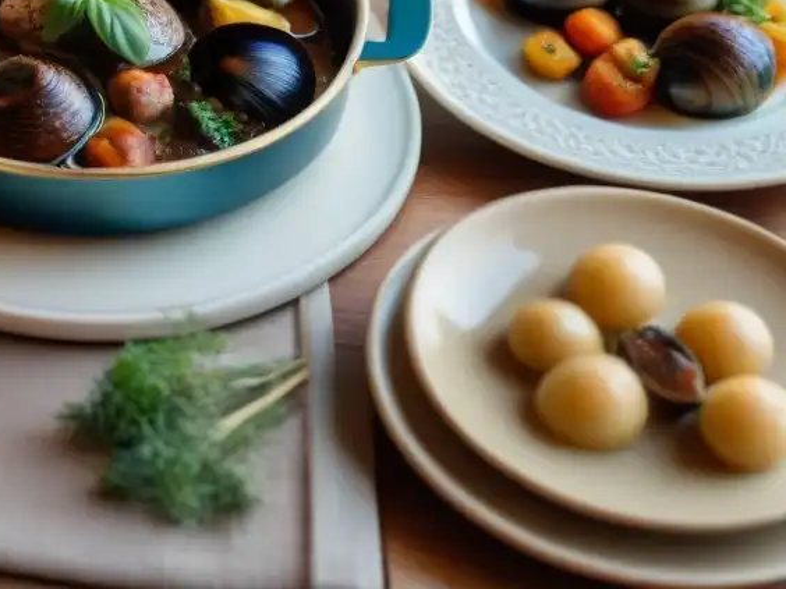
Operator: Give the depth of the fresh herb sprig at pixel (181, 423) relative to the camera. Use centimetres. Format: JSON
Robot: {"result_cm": 84.6}
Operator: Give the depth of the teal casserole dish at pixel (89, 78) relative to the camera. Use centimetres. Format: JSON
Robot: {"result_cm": 94.0}
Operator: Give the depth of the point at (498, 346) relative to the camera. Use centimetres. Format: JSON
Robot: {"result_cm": 87.9}
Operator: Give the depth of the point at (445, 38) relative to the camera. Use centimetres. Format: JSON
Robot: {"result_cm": 104.5}
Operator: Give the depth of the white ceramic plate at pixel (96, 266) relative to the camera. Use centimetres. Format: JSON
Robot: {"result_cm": 92.0}
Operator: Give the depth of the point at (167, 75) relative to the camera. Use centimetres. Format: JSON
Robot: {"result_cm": 95.9}
